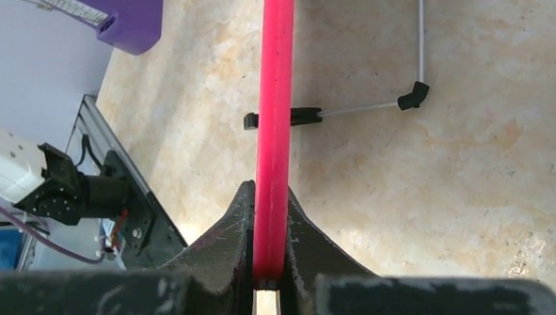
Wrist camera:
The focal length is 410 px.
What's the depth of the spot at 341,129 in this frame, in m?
I'd estimate 0.350 metres.
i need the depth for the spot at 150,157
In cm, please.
Somewhere near 59.6 centimetres.
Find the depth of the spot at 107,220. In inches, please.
That's 25.9 inches.
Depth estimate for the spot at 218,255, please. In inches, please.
Estimated at 3.3 inches.
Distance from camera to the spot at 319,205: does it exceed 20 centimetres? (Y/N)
Y
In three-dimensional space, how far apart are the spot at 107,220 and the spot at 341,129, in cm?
Somewhere around 46.7 centimetres.
